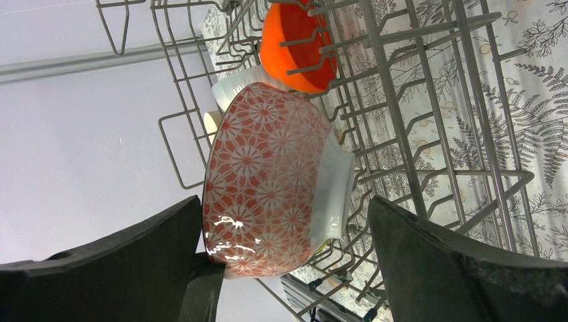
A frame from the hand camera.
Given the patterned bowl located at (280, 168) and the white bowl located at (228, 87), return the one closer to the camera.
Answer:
The patterned bowl is in front.
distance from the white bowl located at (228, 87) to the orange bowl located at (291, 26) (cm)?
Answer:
The distance is about 12.2 centimeters.
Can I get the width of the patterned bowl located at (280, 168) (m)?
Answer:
That'd be about 0.068 meters.
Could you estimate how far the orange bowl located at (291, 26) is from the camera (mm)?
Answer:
I'd say 281 millimeters.
